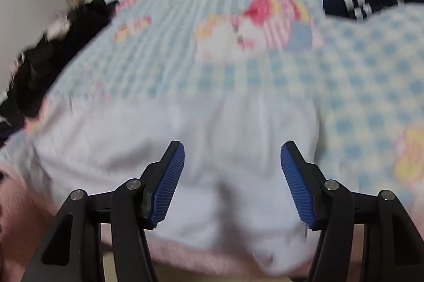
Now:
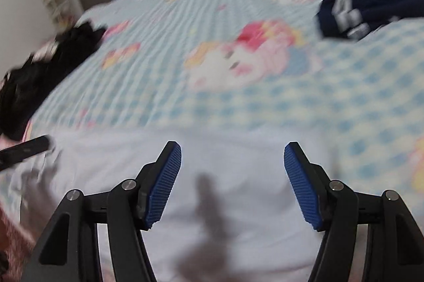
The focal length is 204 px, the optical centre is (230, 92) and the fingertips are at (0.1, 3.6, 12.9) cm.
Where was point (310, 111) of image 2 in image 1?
[307, 87]
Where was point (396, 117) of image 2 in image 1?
[389, 103]
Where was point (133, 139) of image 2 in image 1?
[142, 111]
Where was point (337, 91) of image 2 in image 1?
[335, 69]
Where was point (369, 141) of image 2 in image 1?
[360, 122]
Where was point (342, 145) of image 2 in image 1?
[333, 122]
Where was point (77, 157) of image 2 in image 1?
[91, 129]
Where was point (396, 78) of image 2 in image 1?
[394, 64]
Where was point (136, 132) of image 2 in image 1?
[145, 104]
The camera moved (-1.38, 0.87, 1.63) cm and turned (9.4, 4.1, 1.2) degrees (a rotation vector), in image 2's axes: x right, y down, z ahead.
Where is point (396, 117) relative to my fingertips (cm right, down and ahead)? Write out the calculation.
Same point in image 1: (389, 103)
Lens distortion: too large to triangulate
Depth ≈ 14.6 cm
Right of the camera ≈ 15.9 cm
Down from the camera ≈ 2.4 cm
From the fingertips = (right, down, depth) − fingertips = (15.9, 2.4, 14.6) − (0.1, 3.6, 12.9) = (15.8, -1.2, 1.7) cm
Between the fingers? no
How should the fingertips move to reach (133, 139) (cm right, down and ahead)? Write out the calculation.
Same point in image 1: (142, 111)
Lens distortion: too large to triangulate
Depth ≈ 16.8 cm
Right of the camera ≈ -8.9 cm
Down from the camera ≈ 4.4 cm
From the fingertips = (right, down, depth) − fingertips = (-8.9, 4.4, 16.8) − (0.1, 3.6, 12.9) = (-9.0, 0.8, 3.9) cm
Between the fingers? no
